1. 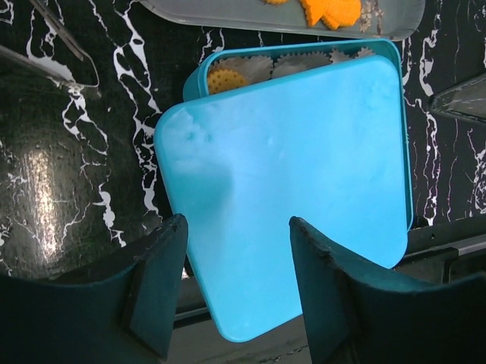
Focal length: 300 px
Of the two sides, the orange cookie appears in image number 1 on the right.
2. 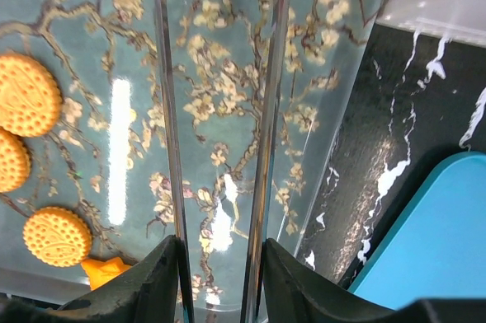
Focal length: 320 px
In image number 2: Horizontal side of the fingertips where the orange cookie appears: left
